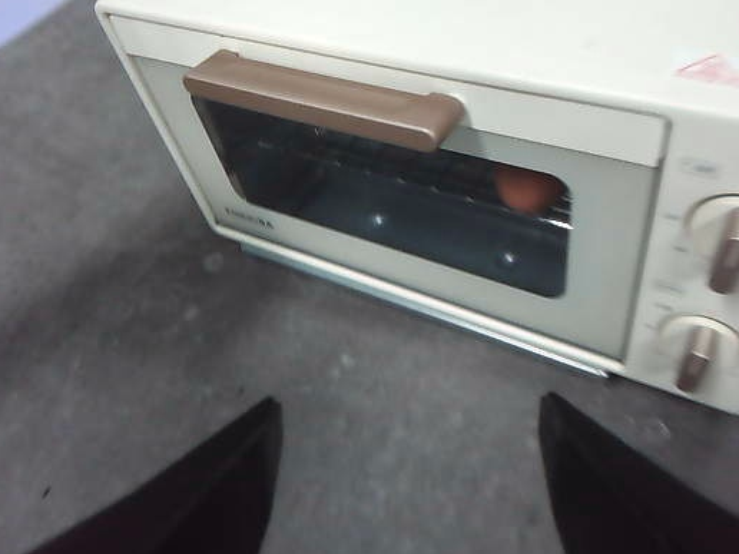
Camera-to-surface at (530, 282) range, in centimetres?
I'd estimate 33.8 cm.
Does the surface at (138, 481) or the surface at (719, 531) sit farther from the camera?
The surface at (138, 481) is farther.
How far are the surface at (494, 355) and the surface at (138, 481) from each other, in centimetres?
That's roughly 22.5 cm.
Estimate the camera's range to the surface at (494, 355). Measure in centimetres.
40.2 cm.
